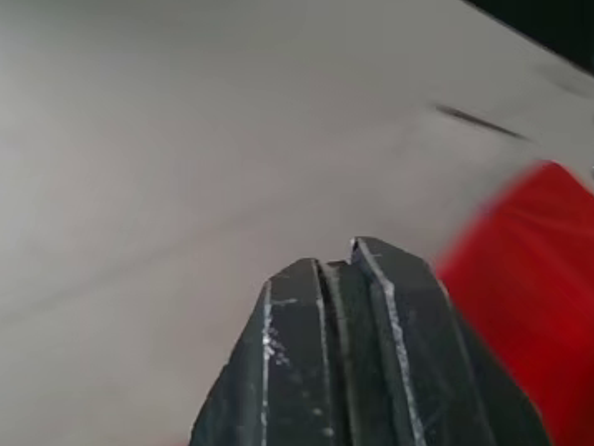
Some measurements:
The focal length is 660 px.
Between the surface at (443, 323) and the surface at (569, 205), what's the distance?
It's about 29.3 centimeters.
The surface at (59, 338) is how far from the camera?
The surface at (59, 338) sits about 16.7 centimeters away.
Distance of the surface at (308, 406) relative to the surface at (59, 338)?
Approximately 12.5 centimeters.
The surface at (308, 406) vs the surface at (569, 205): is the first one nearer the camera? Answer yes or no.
yes
